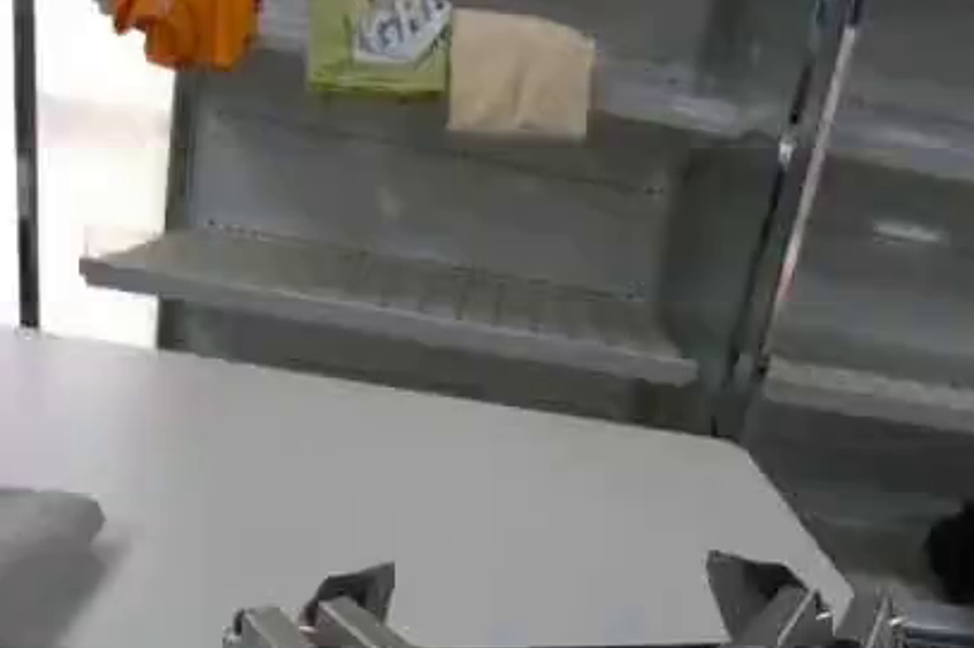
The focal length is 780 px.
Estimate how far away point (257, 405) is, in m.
0.53
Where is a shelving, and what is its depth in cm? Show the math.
Pixel: (446, 307)
Endpoints: (123, 252), (670, 343)
Size in the image = √((670 - 123)² + (343 - 252)²) = 555 px
Physical size ≈ 85.8 cm
Distance = focal length · physical size / size in the image = 780 · 85.8 / 555 = 120.6 cm
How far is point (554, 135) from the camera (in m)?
1.07
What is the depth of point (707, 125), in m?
1.10
